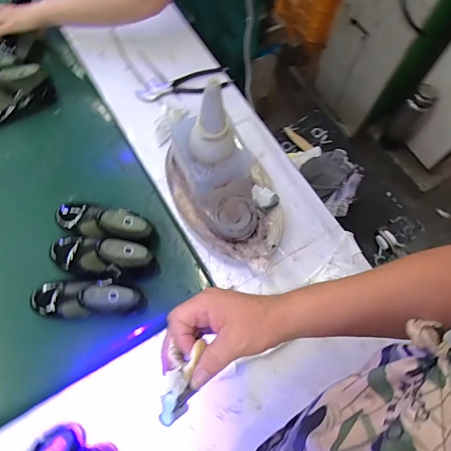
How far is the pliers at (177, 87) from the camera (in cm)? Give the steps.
Edge pixels: (136, 92), (228, 70)
Physical size across the line of sight ≈ 19.8 cm
Size in pixels = √((228 − 136)² + (92 − 70)²) = 95 px
Focal length ≈ 370 px
Distance from the camera = focal length × physical size / size in pixels = 370 × 19.8 / 95 = 77.1 cm
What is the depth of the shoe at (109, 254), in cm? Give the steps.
Edge pixels: (49, 254), (156, 261)
Physical size across the line of sight ≈ 19.0 cm
Size in pixels = √((156 − 49)² + (261 − 254)²) = 107 px
Distance from the camera = focal length × physical size / size in pixels = 370 × 19.0 / 107 = 65.7 cm
